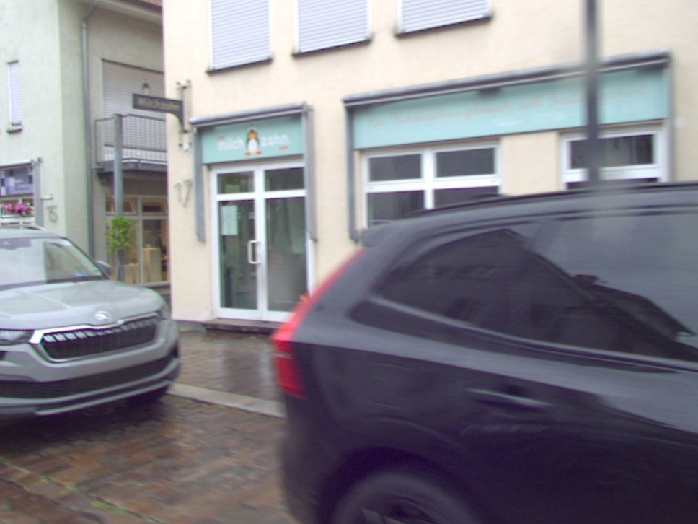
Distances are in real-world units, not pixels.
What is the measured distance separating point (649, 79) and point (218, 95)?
6.04 meters

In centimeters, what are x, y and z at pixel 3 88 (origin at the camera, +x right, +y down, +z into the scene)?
(-742, -363, 1530)

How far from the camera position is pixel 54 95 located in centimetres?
1437

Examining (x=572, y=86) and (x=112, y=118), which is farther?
(x=112, y=118)

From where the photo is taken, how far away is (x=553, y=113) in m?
7.82

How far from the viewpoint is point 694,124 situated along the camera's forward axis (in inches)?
282

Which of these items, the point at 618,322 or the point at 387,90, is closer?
the point at 618,322

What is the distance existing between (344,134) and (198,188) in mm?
2650

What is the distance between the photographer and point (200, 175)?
10.8 m

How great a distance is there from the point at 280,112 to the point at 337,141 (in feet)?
2.96

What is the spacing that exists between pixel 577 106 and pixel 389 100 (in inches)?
89.6

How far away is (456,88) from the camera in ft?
27.2

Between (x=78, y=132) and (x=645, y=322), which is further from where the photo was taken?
(x=78, y=132)

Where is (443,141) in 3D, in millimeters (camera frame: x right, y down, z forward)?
(1133, -1419, 8622)

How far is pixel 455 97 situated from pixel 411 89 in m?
0.53

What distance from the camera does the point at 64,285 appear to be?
6.18 m

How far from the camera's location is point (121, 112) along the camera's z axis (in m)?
15.5

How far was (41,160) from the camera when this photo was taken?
14.7 m

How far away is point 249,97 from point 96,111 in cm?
614

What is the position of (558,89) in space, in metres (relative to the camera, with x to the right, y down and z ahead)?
(2.27, -1.81, 7.77)

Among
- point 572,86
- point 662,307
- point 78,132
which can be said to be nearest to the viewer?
point 662,307

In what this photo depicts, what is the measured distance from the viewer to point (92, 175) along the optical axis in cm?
1488

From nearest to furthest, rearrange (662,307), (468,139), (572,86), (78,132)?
(662,307) < (572,86) < (468,139) < (78,132)
